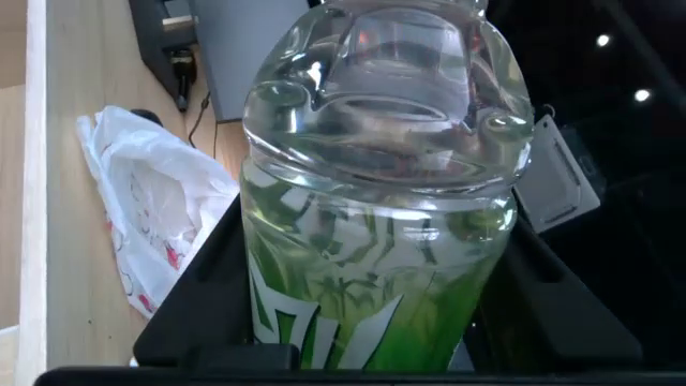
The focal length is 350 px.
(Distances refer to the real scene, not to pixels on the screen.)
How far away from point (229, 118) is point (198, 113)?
197 mm

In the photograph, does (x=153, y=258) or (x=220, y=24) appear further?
(x=220, y=24)

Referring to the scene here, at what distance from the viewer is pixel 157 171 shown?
582 mm

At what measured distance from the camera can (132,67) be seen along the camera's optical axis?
2.160ft

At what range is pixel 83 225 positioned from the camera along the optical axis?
35.0 cm

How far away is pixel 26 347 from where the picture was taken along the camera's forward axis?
0.833 feet

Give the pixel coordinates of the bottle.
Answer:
(364,267)

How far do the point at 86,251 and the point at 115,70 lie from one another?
14.05 inches

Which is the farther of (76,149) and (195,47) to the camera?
(195,47)

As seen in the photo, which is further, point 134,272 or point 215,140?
point 215,140

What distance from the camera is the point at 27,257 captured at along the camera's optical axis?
0.911 feet

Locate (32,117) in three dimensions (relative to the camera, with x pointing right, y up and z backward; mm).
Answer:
(-286, 72, -327)

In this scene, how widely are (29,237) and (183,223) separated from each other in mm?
342

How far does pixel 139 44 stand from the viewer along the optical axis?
0.731 m

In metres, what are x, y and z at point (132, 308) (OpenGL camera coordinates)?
(-0.235, -0.129, -0.399)

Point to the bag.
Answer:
(150, 237)

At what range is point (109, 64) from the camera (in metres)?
0.551

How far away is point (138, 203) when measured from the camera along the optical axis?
506 mm

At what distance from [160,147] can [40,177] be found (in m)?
0.209
